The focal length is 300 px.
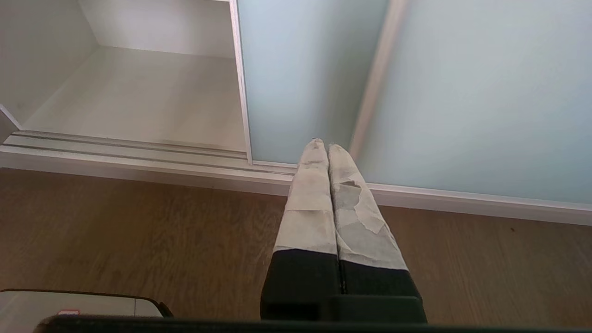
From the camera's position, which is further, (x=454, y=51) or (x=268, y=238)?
(x=268, y=238)

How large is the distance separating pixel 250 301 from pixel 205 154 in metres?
0.421

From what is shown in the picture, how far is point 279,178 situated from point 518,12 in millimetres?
608

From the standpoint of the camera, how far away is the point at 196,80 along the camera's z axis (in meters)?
1.070

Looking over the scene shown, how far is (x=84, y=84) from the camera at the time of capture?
1.019 m

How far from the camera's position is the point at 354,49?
0.546 metres

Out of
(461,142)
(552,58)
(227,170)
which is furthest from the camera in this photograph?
(227,170)

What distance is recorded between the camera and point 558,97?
1.902 ft

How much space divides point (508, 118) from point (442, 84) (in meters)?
0.183

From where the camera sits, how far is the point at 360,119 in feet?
2.221

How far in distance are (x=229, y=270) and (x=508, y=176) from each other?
75.6 centimetres

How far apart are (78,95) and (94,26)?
0.320m

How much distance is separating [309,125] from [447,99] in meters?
0.300

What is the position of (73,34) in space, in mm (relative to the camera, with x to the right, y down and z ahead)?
(-783, -460, 1033)

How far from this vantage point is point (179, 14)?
105.7 cm

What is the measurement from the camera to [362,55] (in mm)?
553

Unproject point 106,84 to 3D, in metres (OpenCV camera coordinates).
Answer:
(-0.662, -0.284, 1.026)

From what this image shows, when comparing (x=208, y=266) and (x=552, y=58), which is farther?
(x=208, y=266)

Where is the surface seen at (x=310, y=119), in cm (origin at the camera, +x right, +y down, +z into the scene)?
(3.2, -11.1, 69.8)

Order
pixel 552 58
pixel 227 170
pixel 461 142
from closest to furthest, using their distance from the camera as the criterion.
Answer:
pixel 552 58 → pixel 461 142 → pixel 227 170

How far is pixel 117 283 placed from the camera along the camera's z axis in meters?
0.700

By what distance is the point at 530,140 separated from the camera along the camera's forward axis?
26.49 inches

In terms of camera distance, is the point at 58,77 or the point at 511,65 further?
the point at 58,77
